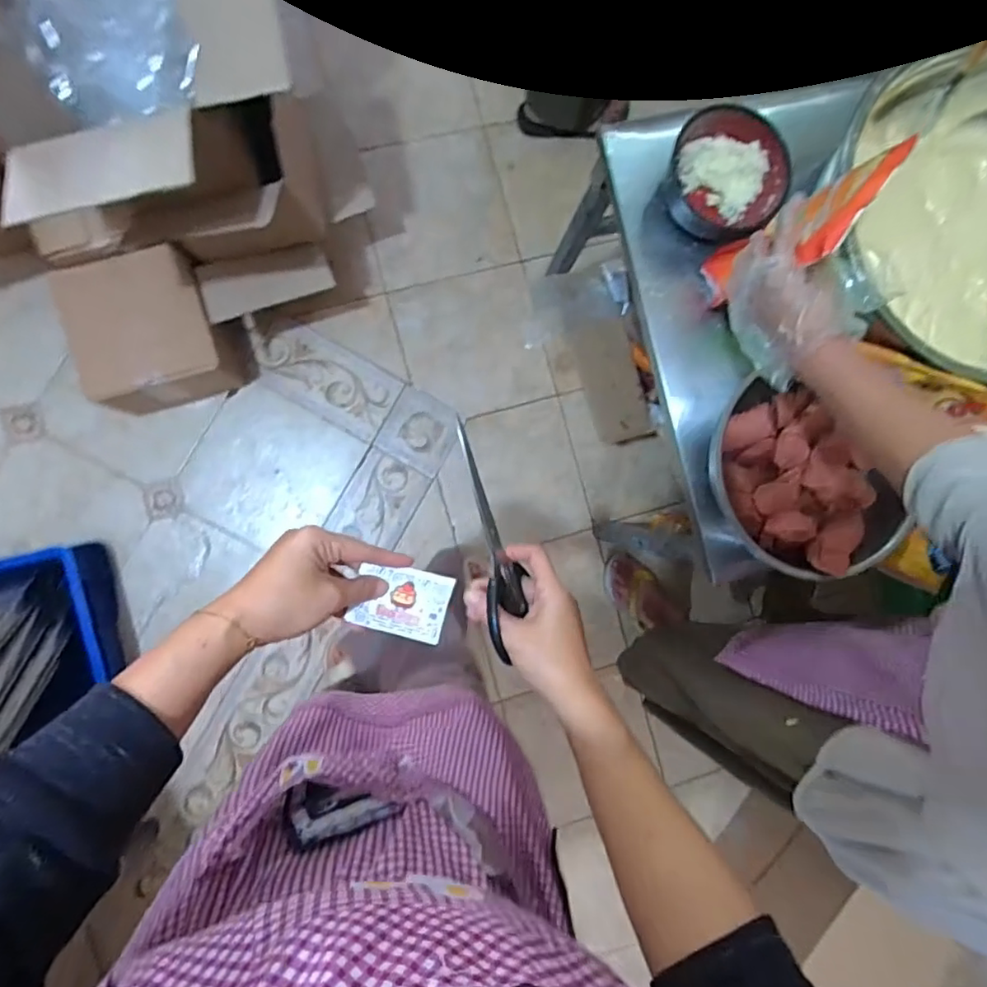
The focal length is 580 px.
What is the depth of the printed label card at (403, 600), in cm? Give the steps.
Endpoints: (338, 568), (451, 597)
Physical span ≈ 9.3 cm
Span in pixels = √((451 − 338)² + (597 − 568)²) = 117 px
Distance = focal length × physical span ÷ span in pixels = 580 × 9.3 ÷ 117 = 46.1 cm
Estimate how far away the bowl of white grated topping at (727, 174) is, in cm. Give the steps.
Endpoints: (726, 104), (726, 243)
Physical span ≈ 17.2 cm
Span in pixels = 243 − 104 = 139 px
Distance = focal length × physical span ÷ span in pixels = 580 × 17.2 ÷ 139 = 71.8 cm
